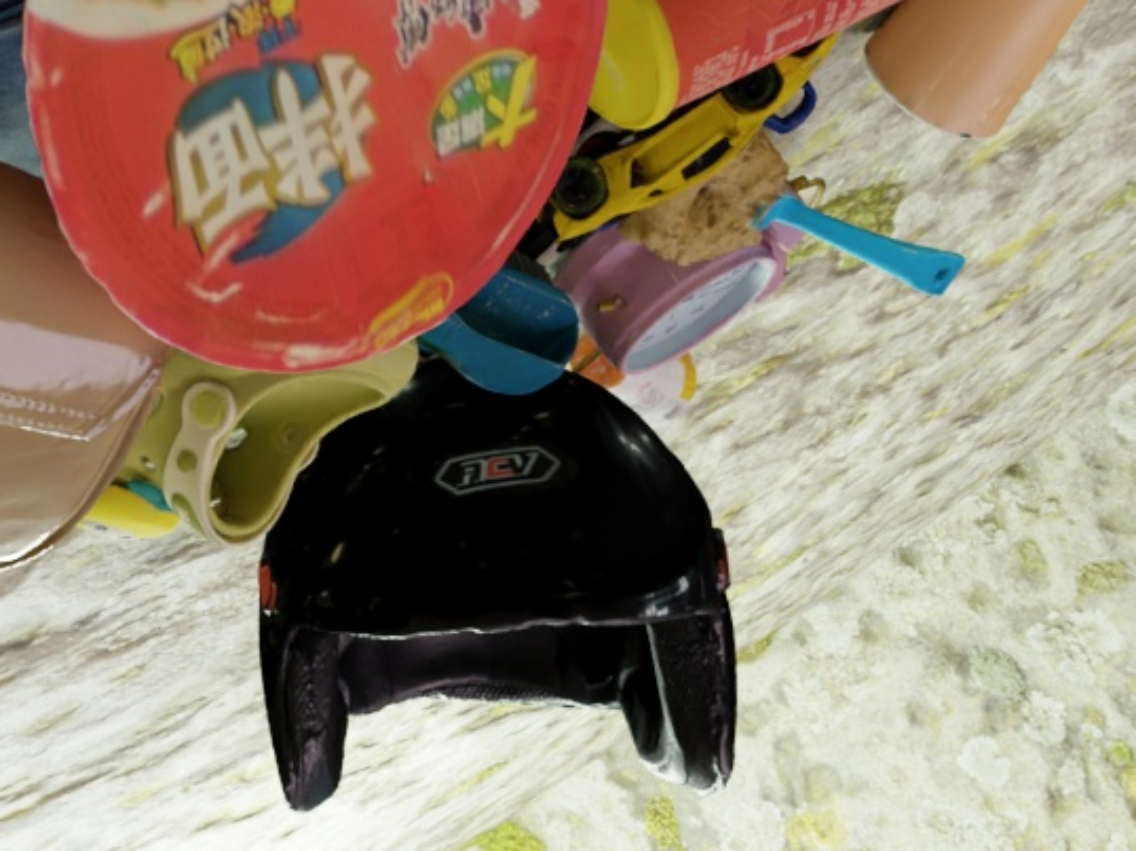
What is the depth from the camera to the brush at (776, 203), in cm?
95.8
